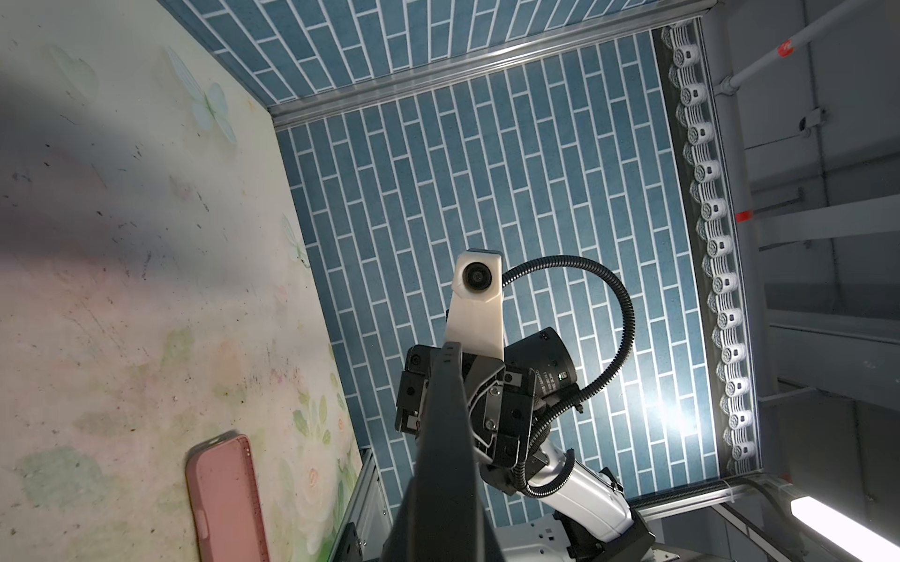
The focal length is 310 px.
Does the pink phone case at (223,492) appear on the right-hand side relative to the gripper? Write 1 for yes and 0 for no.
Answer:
0
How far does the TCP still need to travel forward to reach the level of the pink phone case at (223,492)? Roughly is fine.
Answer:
13 cm
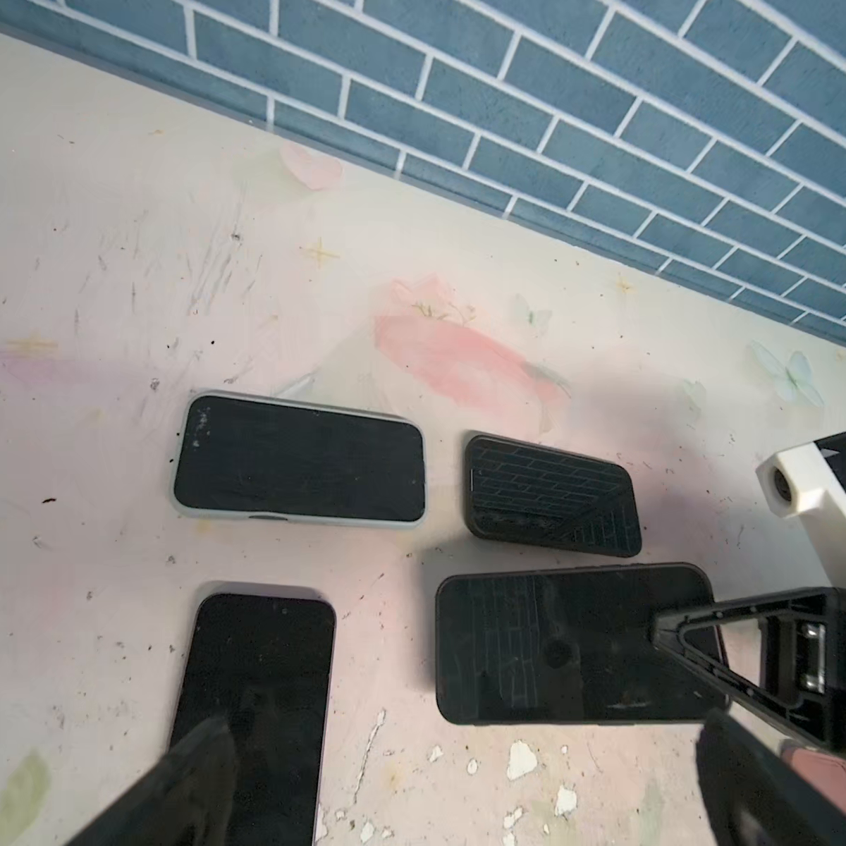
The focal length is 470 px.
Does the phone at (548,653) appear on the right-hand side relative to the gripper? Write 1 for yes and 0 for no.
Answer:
1
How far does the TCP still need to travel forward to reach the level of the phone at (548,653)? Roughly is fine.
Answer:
12 cm
